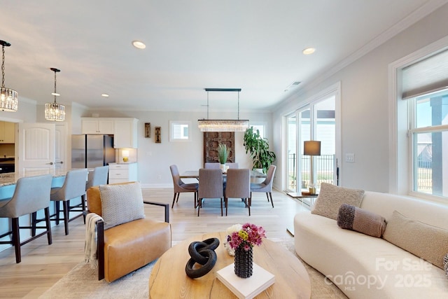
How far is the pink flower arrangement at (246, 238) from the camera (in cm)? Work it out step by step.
Endpoints: (228, 244), (264, 229)
True span ≈ 24.9 cm
Span in pixels = √((264 − 228)² + (244 − 229)²) = 39 px
Focal length ≈ 180 px
Depth = focal length × true span / span in pixels = 180 × 24.9 / 39 = 114.9 cm
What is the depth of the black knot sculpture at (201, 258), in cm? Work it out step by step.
Endpoints: (202, 240), (202, 276)
True span ≈ 25.5 cm
Span in pixels = 276 − 240 = 36 px
Depth = focal length × true span / span in pixels = 180 × 25.5 / 36 = 127.5 cm
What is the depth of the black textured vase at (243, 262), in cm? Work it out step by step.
Endpoints: (242, 247), (242, 278)
True span ≈ 19.7 cm
Span in pixels = 278 − 247 = 31 px
Depth = focal length × true span / span in pixels = 180 × 19.7 / 31 = 114.4 cm
